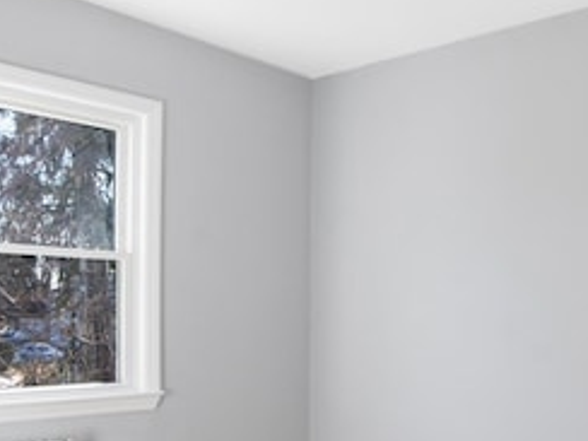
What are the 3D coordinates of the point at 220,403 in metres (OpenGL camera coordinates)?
(-0.37, -0.97, -3.94)

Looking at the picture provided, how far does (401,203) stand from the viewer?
3917 mm

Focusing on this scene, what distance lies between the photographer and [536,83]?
10.9ft

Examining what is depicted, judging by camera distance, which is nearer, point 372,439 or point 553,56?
point 553,56

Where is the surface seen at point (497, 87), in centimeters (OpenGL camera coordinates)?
(98, 63, -350)

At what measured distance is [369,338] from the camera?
4.00 metres

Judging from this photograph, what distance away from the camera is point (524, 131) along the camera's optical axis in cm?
336

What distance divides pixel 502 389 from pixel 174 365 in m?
1.64

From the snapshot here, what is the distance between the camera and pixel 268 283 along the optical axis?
13.8 ft

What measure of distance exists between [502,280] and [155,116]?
73.0 inches

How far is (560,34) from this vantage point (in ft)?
10.7

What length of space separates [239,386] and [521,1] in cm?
239

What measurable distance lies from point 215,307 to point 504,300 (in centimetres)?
153

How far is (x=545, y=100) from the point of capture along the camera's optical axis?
3285 mm

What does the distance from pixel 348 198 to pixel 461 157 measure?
0.82 m

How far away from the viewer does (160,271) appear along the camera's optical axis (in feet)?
12.5

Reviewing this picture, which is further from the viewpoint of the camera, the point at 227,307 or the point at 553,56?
the point at 227,307

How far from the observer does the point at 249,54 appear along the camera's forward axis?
421 centimetres

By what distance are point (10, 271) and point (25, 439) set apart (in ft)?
2.38

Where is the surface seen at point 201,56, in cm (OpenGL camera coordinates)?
(-43, 81, -410)
